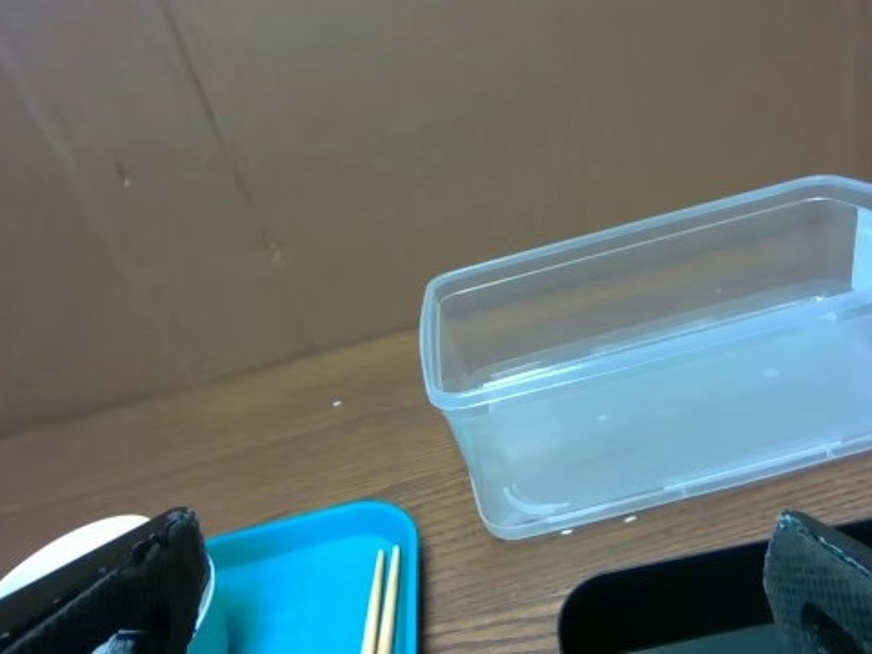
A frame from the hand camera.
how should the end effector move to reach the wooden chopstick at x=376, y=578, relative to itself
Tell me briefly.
The wooden chopstick at x=376, y=578 is 0.061m left, 0.197m down and 0.170m forward.
